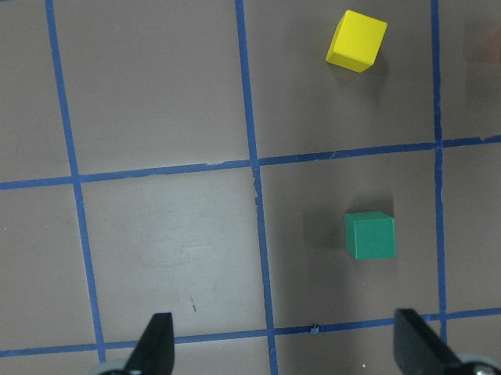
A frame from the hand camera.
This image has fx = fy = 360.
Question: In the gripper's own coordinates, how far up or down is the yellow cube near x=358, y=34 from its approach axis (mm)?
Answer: The gripper should go 203 millimeters up.

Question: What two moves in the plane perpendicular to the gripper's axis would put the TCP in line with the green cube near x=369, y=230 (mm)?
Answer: The gripper should go 127 millimeters right and 25 millimeters down.

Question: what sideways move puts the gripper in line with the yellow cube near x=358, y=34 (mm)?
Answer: 106 millimeters right or so.

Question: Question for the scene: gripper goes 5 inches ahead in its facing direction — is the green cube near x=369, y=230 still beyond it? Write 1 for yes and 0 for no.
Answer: 1

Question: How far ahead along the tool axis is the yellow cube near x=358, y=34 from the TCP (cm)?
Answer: 27.6 centimeters ahead.

